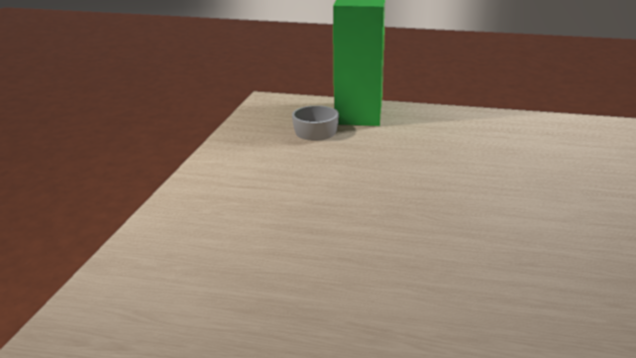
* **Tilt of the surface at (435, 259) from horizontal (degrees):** 0°
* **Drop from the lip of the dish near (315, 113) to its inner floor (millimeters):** 29 mm
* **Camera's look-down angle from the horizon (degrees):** 29°
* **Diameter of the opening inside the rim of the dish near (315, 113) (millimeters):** 71 mm
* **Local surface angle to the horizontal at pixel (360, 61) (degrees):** 90°
